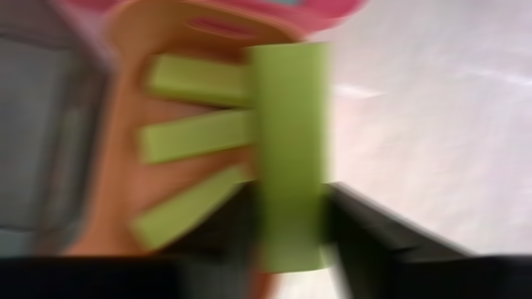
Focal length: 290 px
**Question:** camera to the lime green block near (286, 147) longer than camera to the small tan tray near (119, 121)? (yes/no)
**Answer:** No.

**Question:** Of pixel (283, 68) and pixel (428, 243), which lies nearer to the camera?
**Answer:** Pixel (428, 243).

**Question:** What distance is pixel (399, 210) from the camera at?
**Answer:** 222 mm.

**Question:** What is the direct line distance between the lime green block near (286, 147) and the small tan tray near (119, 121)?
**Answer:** 110 mm.

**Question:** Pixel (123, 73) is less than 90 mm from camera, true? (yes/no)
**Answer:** No.

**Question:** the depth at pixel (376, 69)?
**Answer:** 213 mm.

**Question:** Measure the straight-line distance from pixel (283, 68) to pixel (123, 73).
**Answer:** 106 mm.

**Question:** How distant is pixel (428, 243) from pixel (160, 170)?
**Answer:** 169 mm.

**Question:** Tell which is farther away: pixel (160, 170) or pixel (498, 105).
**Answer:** Pixel (498, 105).

